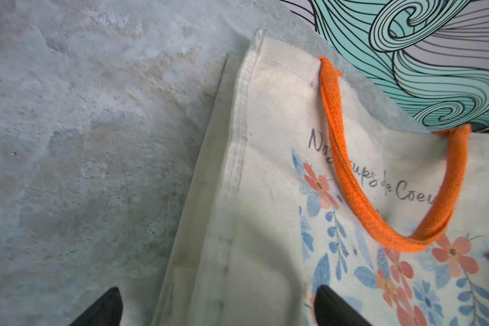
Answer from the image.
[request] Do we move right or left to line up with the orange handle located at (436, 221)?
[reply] Right.
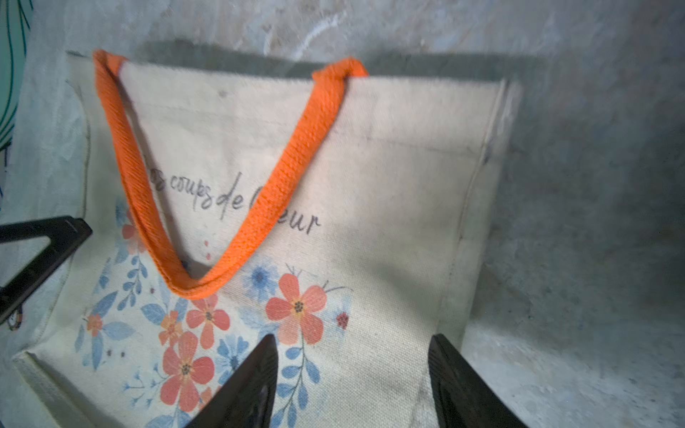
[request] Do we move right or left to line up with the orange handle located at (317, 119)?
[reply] Left.
